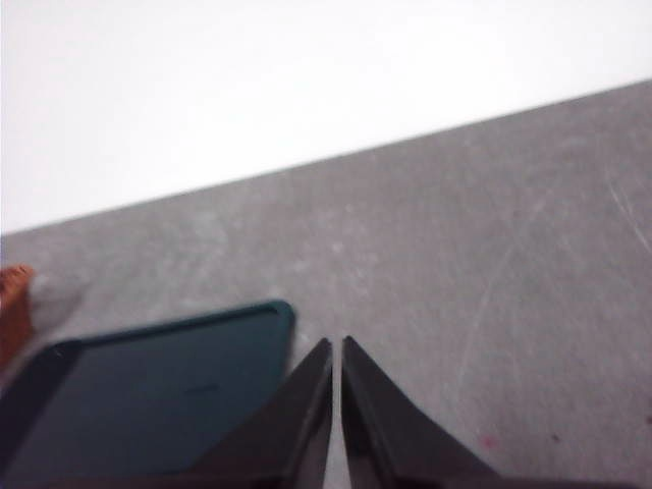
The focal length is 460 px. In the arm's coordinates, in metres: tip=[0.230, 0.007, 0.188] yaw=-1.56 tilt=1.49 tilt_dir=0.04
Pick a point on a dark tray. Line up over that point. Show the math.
Dark tray: at (153, 396)
Going straight down, the gripper lands: below the picture
Gap right in the picture ≈ -0.193 m
Gap up in the picture ≈ 0.177 m
Picture right, in the arm's axes = (cos(yaw), sin(yaw)) = (cos(-1.56), sin(-1.56)) = (0.011, -1.000)
Picture up, in the arm's axes = (-sin(yaw), cos(yaw)) = (1.000, 0.011)
Move = gap right × picture right + gap up × picture up = -0.193 × (0.011, -1.000) + 0.177 × (1.000, 0.011) = (0.175, 0.195) m
New position = tip + move = (0.230, 0.007) + (0.175, 0.195) = (0.405, 0.202) m
Length of the move = √(0.175² + 0.195²) = 0.262 m
Lined up before moving (within 0.02 m)? 0.262 ≥ 0.02, so no
